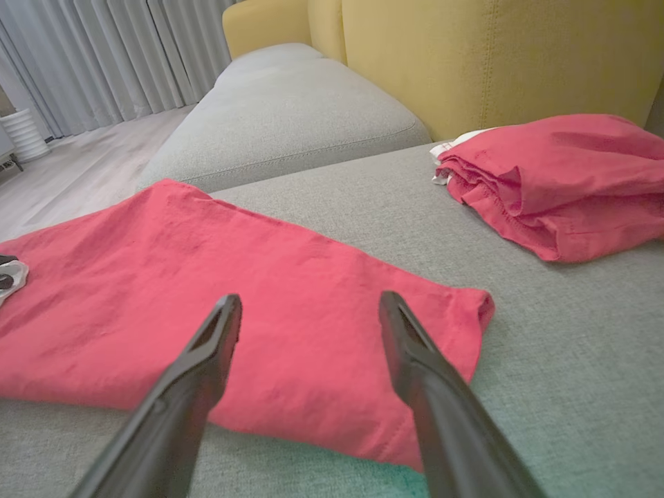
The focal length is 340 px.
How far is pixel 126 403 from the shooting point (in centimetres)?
14.7

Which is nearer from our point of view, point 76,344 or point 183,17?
point 76,344

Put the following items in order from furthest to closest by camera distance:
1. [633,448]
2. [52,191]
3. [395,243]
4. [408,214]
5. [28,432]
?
1. [52,191]
2. [408,214]
3. [395,243]
4. [28,432]
5. [633,448]

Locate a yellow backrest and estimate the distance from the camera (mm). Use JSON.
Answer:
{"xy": [485, 54], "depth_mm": 499}

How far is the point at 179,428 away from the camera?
6.2cm

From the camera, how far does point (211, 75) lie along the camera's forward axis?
3.223 meters

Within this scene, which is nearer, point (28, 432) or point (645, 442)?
point (645, 442)

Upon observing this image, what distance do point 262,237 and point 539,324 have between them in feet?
0.537

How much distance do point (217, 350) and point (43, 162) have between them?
3.311 m

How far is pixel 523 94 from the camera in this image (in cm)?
51.3

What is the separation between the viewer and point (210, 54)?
3.134 m

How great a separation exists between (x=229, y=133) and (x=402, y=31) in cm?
41.5

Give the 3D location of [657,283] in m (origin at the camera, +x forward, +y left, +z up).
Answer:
(0.185, -0.171, -0.018)

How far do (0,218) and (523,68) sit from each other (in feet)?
7.358

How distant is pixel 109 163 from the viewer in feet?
6.742

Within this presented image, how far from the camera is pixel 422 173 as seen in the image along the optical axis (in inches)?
12.96

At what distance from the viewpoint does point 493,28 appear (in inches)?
18.82

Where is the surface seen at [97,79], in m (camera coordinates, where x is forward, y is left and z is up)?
(3.053, 2.158, 1.570)
